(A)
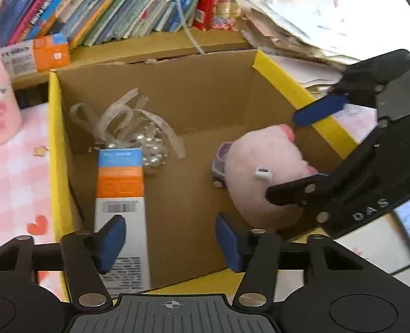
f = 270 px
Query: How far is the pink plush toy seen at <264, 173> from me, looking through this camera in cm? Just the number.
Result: 20.1
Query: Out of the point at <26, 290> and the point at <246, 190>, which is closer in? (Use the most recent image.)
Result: point at <26, 290>
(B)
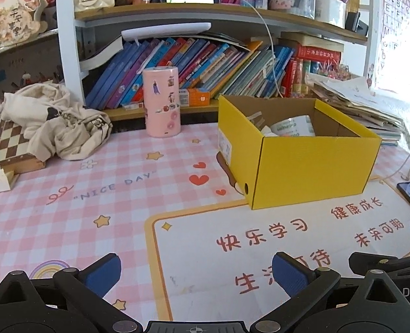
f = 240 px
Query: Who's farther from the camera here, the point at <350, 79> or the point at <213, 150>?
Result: point at <350, 79>
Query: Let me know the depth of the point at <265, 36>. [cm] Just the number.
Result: 74.7
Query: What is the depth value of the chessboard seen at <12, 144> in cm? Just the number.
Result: 43.3
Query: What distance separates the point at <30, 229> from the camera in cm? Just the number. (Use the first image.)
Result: 23.5
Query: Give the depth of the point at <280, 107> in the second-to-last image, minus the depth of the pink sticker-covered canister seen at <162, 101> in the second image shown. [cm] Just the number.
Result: -23.4
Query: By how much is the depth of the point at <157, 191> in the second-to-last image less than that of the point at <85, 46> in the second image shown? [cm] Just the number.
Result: 41.2
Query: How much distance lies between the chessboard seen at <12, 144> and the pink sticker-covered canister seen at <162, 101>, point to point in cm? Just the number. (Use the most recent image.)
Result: 36.9
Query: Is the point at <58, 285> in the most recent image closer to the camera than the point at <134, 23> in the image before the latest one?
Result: Yep
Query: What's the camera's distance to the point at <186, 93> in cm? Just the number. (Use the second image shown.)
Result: 65.1
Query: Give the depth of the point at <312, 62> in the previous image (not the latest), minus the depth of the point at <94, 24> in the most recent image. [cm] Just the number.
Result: -12.5
